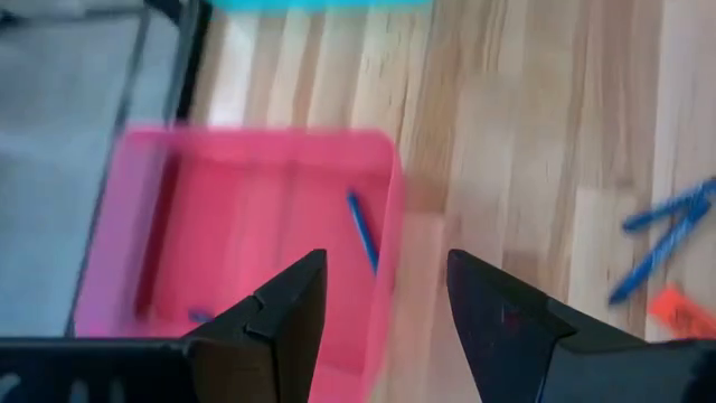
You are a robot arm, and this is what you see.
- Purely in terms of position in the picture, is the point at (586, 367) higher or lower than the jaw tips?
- Lower
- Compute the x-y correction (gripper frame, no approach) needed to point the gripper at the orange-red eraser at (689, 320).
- Right 18.7 cm, down 8.3 cm
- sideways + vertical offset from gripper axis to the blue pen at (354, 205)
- Left 1.6 cm, down 4.7 cm
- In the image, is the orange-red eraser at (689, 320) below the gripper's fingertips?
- Yes
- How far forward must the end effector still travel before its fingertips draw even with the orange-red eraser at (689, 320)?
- 8.3 cm
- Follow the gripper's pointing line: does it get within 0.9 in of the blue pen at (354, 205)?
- No
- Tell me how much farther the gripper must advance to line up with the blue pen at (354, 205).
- 18.5 cm
